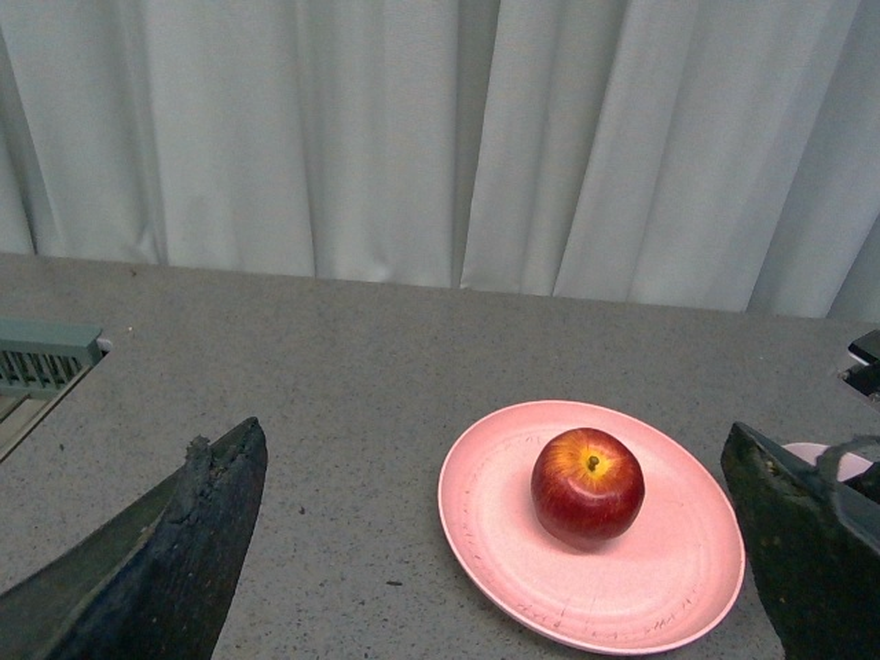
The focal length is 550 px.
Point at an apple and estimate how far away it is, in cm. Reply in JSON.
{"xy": [587, 481], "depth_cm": 37.5}
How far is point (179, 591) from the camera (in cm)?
7.2
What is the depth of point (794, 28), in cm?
56.3
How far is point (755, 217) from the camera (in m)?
0.674
